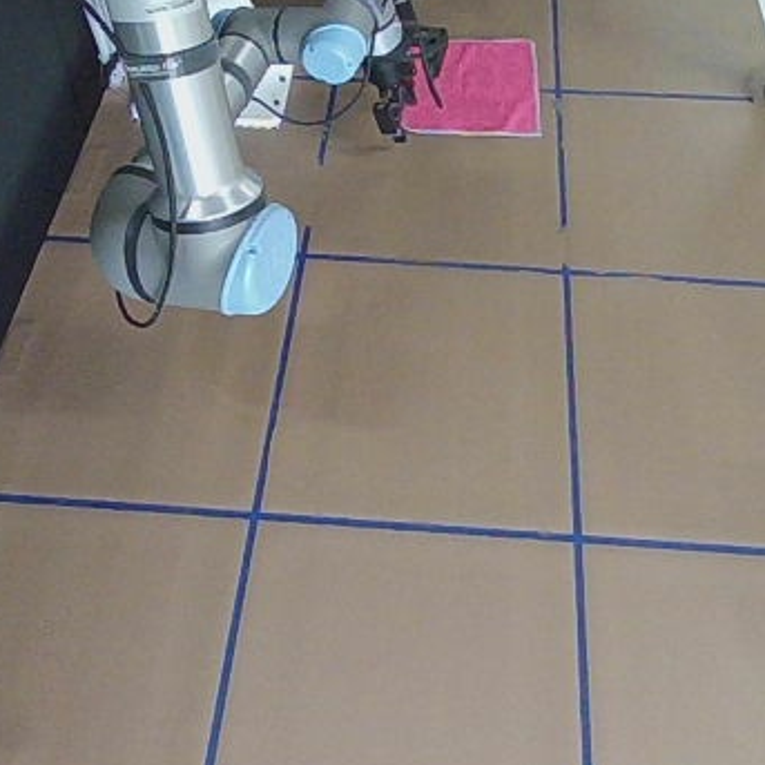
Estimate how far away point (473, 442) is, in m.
1.078
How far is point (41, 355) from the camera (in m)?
1.149
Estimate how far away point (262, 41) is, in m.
1.093
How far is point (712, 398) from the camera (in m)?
1.116
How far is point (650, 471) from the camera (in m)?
1.056
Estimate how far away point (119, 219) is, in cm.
85.6
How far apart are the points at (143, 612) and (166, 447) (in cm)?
20.6
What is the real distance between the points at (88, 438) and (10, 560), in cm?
17.1
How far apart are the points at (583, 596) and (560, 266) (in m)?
0.484
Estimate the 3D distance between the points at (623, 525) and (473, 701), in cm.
27.6
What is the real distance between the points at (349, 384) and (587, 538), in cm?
36.9
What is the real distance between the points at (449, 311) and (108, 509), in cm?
52.7
